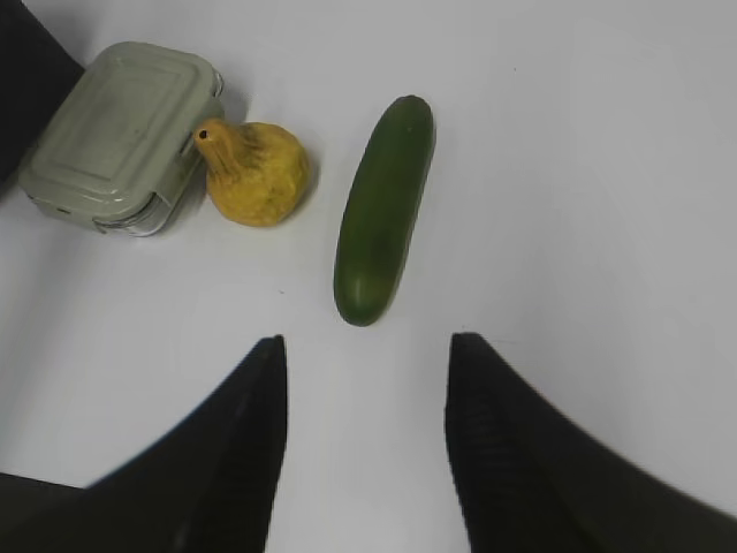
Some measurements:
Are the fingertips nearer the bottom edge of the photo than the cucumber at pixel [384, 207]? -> Yes.
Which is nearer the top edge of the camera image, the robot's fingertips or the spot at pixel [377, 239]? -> The spot at pixel [377, 239] is nearer the top of the camera image than the robot's fingertips.
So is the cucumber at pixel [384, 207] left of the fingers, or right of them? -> Hmm, right.
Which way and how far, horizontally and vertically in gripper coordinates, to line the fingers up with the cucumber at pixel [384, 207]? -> Move 16 mm right and 50 mm down.
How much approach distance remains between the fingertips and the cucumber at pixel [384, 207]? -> Roughly 247 mm ahead of the tips.
